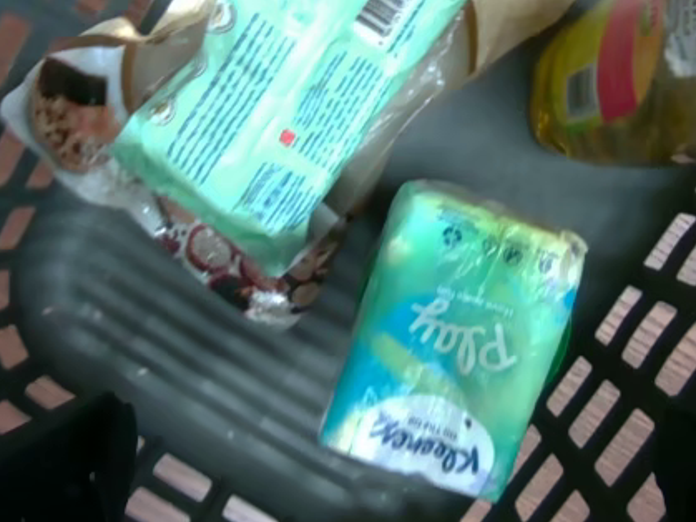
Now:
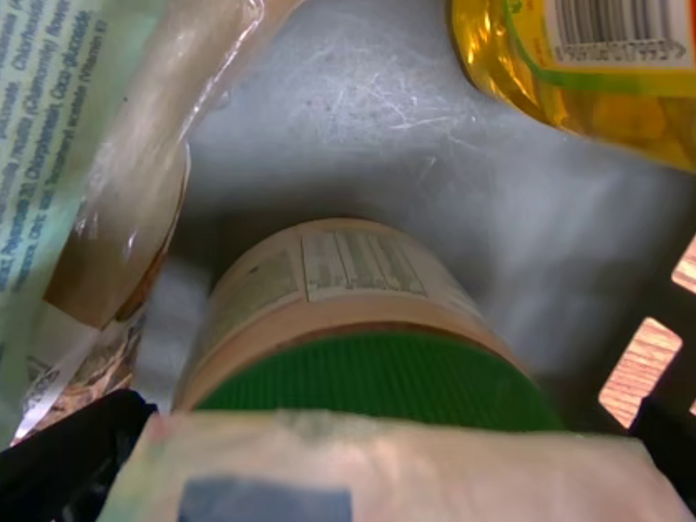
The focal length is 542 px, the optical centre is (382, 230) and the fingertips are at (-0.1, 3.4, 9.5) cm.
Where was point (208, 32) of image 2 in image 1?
[419, 91]
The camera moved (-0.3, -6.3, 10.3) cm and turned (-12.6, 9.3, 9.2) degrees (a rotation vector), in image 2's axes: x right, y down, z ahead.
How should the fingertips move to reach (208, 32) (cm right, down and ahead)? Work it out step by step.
Match in image 1: (419, 91)
Lens distortion: small
Corrected for the turn = (419, 91) rotated by (12.6, -9.3, -9.2) degrees = (295, -44)
Disparity in x = 295 - 208 = 87 px
Pixels from centre = 295 - 382 = -87 px
Depth = (focal length * move right - pixels from centre * move ahead) / disparity = (542 * (-0.3) - (-87) * 10.3) / 87 = (-162.6 - (-896.1)) / 87 = 733.5 / 87 = 8.4 cm
Right of the camera = (x - centre x) * depth / focal length = (208 - 382) * 8.4 / 542 = -2.7 cm
Down from the camera = (y - centre y) * depth / focal length = (32 - 230) * 8.4 / 542 = -3.1 cm
Offset = (right, down, depth) - fingertips = (-2.7, -3.1, 8.4) - (-0.1, 3.4, 9.5) = (-2.6, -6.5, -1.1) cm
Is that point where the fingertips would close? no
